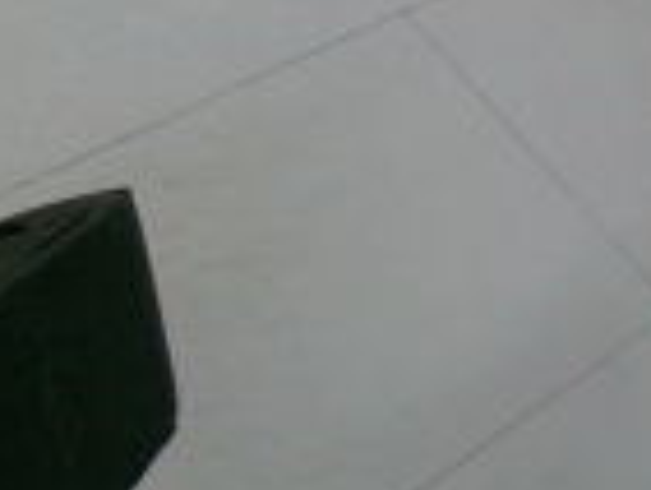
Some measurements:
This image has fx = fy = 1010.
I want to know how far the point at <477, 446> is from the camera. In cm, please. 17.9 centimeters.
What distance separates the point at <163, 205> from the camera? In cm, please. 20.8 centimeters.
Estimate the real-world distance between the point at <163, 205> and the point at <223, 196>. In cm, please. 1.1 centimeters.
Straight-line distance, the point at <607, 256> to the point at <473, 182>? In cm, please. 3.2 centimeters.
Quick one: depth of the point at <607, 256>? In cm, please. 19.8 centimeters.
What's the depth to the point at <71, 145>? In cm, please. 21.6 centimeters.
